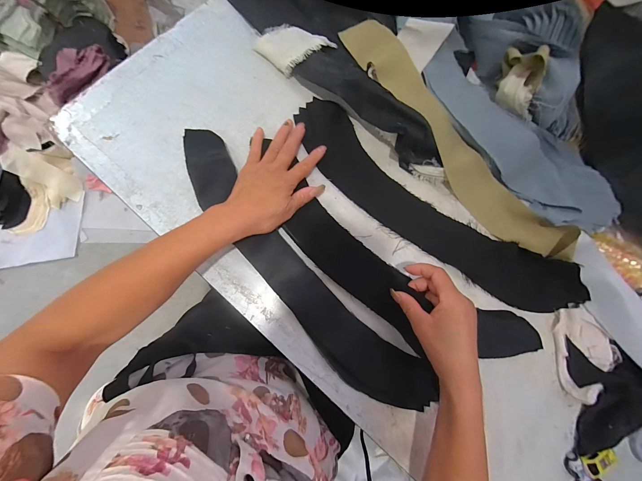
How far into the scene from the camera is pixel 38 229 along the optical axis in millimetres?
713

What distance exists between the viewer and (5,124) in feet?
2.069

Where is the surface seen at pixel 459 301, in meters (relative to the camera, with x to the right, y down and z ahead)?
(0.142, 0.063, 0.278)

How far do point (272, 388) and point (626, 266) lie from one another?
0.504 meters

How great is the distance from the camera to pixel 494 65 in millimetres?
393

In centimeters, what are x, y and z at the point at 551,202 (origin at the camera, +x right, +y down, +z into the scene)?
(31.8, -5.3, 37.3)

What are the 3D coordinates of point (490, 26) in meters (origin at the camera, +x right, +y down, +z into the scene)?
(0.233, -0.295, 0.372)

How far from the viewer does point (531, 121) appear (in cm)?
35.6

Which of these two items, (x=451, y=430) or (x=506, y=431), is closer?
(x=451, y=430)

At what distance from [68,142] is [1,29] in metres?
0.540

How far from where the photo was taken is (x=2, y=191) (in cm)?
66.7

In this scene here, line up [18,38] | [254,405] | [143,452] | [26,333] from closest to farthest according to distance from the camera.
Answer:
1. [143,452]
2. [26,333]
3. [254,405]
4. [18,38]

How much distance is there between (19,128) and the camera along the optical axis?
2.101 ft

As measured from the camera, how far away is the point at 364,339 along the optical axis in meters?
0.352

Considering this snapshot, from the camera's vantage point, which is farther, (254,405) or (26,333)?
(254,405)

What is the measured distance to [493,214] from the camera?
39.2cm

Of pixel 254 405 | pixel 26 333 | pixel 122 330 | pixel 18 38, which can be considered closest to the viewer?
pixel 26 333

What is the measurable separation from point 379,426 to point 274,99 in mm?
463

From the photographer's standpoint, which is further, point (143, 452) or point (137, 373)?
point (137, 373)

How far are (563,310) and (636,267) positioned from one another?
100mm

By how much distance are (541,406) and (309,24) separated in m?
0.631

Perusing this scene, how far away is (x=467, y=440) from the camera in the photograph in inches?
10.33

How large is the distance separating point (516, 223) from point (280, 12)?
45.0cm
